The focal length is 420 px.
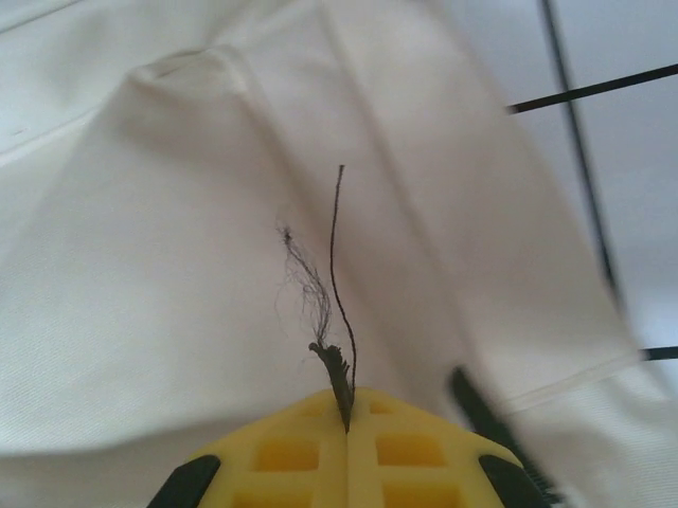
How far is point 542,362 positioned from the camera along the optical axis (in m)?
0.14

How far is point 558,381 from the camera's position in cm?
14.1

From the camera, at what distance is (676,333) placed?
0.14 metres

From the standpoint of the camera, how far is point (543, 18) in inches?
6.68

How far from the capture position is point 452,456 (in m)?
0.06

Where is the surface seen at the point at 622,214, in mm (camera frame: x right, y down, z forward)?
(103, -16, 151)

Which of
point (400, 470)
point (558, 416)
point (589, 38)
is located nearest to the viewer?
point (400, 470)

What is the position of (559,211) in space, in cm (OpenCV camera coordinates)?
(8.3, -1.8, 15.6)

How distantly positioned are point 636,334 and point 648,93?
3.51 inches

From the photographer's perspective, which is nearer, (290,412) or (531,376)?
(290,412)

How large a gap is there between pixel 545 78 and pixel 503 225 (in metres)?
0.06

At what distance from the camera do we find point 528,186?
0.521ft

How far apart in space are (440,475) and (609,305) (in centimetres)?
11.8

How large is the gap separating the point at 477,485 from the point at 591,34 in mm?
179

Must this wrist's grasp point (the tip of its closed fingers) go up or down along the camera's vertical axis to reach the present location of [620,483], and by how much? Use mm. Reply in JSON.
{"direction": "down", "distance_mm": 38}

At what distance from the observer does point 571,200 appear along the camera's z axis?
0.16 m

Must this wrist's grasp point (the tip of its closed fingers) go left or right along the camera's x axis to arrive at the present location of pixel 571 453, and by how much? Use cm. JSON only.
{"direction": "right", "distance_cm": 7.4}

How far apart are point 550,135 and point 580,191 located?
25 mm

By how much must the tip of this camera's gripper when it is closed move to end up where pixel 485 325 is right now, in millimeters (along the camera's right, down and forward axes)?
(51, -10, 58)

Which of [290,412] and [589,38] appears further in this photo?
[589,38]

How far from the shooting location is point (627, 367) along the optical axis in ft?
0.46

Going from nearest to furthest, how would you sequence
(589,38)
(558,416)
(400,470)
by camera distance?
(400,470)
(558,416)
(589,38)

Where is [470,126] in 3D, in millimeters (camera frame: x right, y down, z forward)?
(52, -52, 165)

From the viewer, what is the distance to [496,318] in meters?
0.15

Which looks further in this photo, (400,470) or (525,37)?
(525,37)

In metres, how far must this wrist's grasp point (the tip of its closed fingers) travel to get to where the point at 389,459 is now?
0.02

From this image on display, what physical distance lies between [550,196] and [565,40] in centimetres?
6.5
